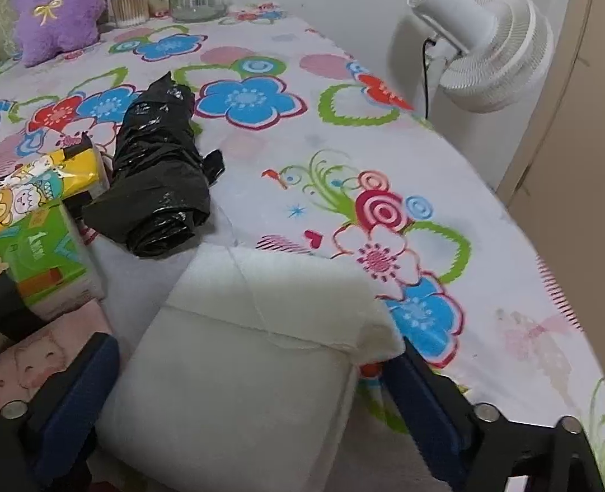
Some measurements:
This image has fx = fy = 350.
Question: What's the distance to point (247, 362) from the camera position?
Answer: 9.5 centimetres

Question: depth check: point (395, 387) vs point (136, 241), which is farther
Answer: Point (136, 241)

Question: Is point (190, 393) less than 5 centimetres out from the lens?
Answer: No

Question: So how far is point (408, 378) from point (395, 387)?
Answer: 1.0 centimetres

Question: Between point (247, 362) and point (136, 241), how far is it?
Answer: 6.8 centimetres

